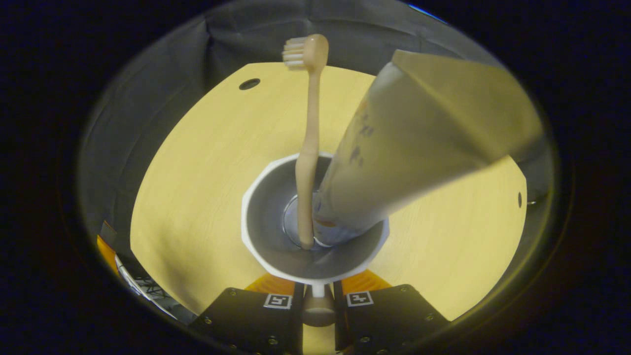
Query: Compared with the surface at x=276, y=280, is the surface at x=258, y=264 farther from the camera?
(1) No
(2) Yes
Result: (2) Yes
Query: Compute the norm of the vector from the surface at x=276, y=280 to the surface at x=405, y=235.
(1) 6.2 centimetres
(2) 16.6 centimetres
(3) 27.1 centimetres
(4) 10.1 centimetres
Result: (2) 16.6 centimetres
Query: Tell me if the surface at x=248, y=88 is nearer to the camera than 20 centimetres.
(1) No
(2) Yes
Result: (1) No
Query: Which is closest to the camera between the surface at x=436, y=227 and the surface at x=279, y=280?
(1) the surface at x=279, y=280
(2) the surface at x=436, y=227
Result: (1) the surface at x=279, y=280
Query: Next, the distance between the surface at x=247, y=119 and the surface at x=279, y=280.
(1) 27.0 centimetres
(2) 57.9 centimetres
(3) 39.6 centimetres
(4) 84.8 centimetres
Result: (1) 27.0 centimetres
Query: Estimate depth: the surface at x=405, y=235.
(1) 28.3 centimetres
(2) 17.1 centimetres
(3) 46.8 centimetres
Result: (2) 17.1 centimetres
Query: How far apart, point to point, are the surface at x=436, y=227 and the surface at x=258, y=264?
(1) 24.7 centimetres
(2) 16.7 centimetres
Result: (1) 24.7 centimetres
Query: Distance of the surface at x=247, y=119 from camera < 50 centimetres?
(1) No
(2) Yes
Result: (2) Yes
